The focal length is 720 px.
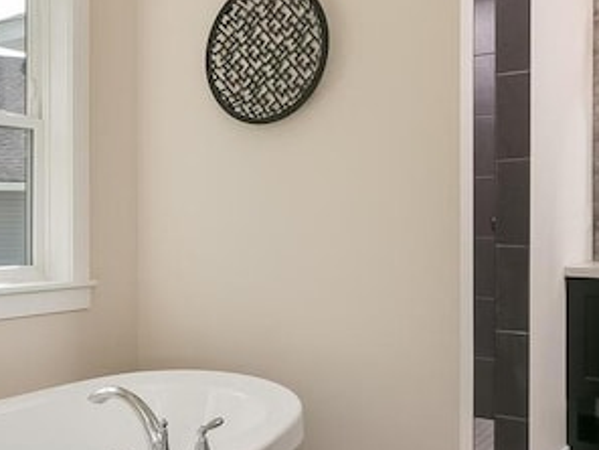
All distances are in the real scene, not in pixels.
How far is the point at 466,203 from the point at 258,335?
89 centimetres

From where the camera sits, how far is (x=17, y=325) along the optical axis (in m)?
2.44

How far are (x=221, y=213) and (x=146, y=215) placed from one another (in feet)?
1.28

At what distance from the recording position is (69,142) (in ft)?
8.65

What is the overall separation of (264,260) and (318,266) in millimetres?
229

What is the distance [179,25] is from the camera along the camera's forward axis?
282cm

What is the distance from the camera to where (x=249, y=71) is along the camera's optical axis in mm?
2617

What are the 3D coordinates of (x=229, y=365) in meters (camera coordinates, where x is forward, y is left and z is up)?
(2.74, 0.27, -0.53)

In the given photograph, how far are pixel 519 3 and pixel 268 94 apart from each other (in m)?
1.11

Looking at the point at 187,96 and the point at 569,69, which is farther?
the point at 569,69

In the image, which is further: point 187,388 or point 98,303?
point 98,303

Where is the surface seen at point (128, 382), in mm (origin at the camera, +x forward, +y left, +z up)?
(2323, 563, -514)

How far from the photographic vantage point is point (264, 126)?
2.62m

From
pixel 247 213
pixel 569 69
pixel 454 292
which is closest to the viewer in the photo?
pixel 454 292

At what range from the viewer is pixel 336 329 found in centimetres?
248

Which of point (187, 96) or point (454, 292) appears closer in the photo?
point (454, 292)

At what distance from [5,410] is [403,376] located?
1.23m

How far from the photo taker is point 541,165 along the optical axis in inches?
120

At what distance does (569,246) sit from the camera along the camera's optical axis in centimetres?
351

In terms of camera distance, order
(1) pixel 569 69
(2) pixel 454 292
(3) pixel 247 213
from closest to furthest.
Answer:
(2) pixel 454 292
(3) pixel 247 213
(1) pixel 569 69

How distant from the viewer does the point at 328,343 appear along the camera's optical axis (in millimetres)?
2499

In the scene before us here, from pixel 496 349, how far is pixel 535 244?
1.46 feet

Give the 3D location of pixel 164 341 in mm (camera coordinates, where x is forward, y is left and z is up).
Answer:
(2904, 553, -474)
